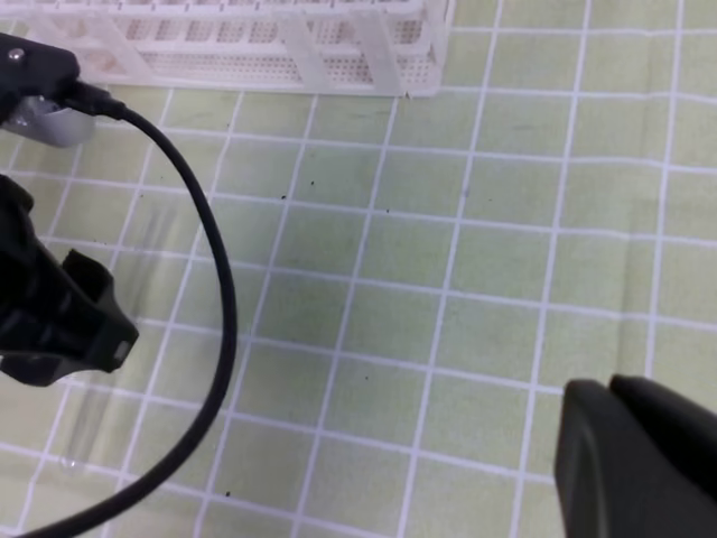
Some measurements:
The camera sees the point at (105, 182) at a depth of 41 cm.
The point at (455, 448) is at a depth of 31 cm.
The camera sees the point at (462, 52) at a depth of 38 cm.
Given the point at (505, 395) and the point at (296, 84), the farther one from the lens is the point at (296, 84).
In the real scene, the point at (455, 448) and the point at (508, 24) are separated by 23 cm, point to point.
